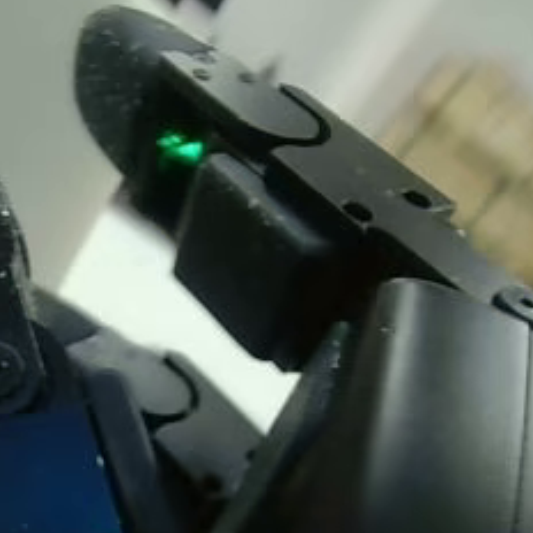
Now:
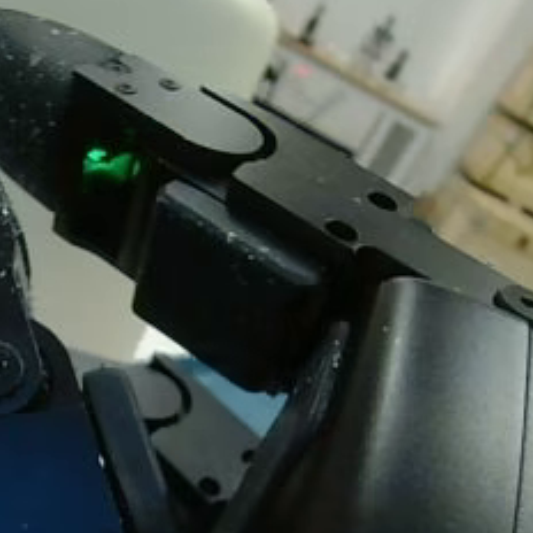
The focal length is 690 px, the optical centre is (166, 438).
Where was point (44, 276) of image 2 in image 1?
out of view
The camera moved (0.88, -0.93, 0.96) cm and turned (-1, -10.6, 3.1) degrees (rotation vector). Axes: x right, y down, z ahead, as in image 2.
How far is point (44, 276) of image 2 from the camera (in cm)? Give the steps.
Match in image 1: out of view, so can't triangulate
Estimated depth ≈ 19.6 cm
